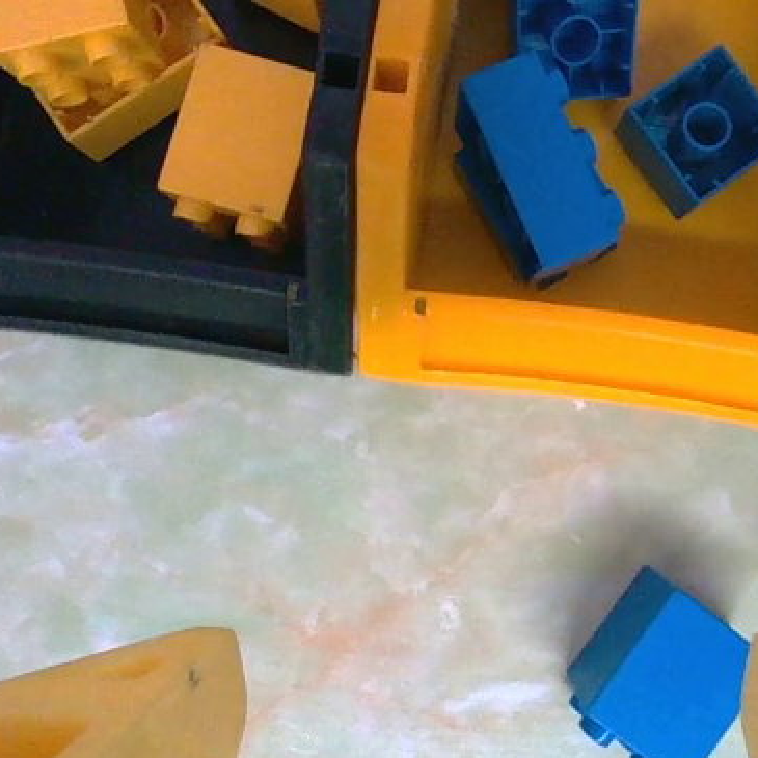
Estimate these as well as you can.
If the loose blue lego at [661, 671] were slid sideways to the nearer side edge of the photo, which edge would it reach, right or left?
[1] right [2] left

[1] right

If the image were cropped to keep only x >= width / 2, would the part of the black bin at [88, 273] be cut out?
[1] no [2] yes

[2] yes

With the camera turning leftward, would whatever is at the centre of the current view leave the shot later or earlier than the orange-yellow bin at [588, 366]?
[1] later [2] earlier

[1] later

